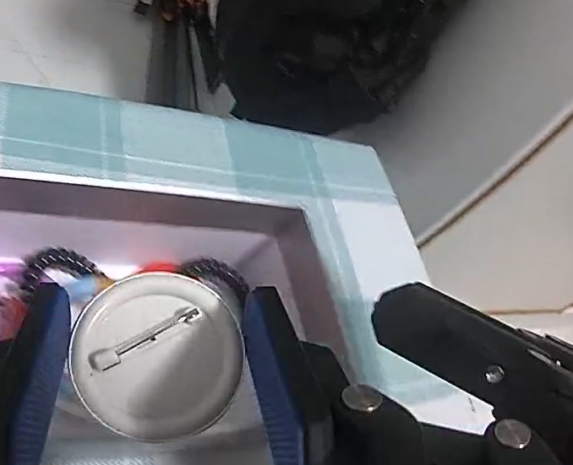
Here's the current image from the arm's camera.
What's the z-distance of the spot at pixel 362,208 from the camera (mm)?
Roughly 369 mm.

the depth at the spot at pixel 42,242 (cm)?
Roughly 20 cm.

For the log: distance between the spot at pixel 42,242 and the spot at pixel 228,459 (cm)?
Roughly 13 cm.

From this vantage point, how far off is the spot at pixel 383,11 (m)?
Roughly 0.45 m.

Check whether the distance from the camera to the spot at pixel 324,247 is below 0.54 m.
Yes.

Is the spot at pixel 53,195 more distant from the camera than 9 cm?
Yes.

